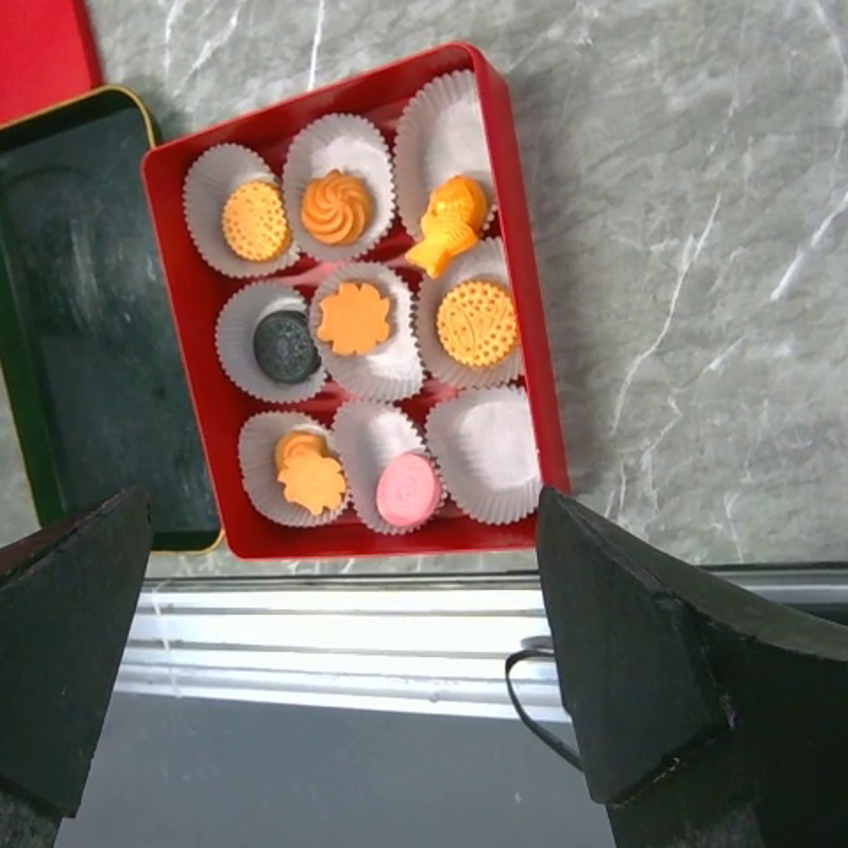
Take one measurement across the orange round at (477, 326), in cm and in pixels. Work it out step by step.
Actual size ≈ 4.8 cm
Endpoints: (477, 280), (477, 366)
Size in pixels = 366 - 280 = 86 px
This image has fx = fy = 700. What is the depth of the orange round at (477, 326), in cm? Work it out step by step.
Distance from the camera = focal length * actual size / size in pixels = 700 * 4.8 / 86 = 39.1 cm
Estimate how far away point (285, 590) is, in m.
0.492
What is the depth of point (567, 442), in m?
0.394
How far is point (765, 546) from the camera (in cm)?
36.5
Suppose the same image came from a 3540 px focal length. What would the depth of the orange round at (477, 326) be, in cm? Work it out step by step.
Distance from the camera = focal length * actual size / size in pixels = 3540 * 4.8 / 86 = 197.6 cm
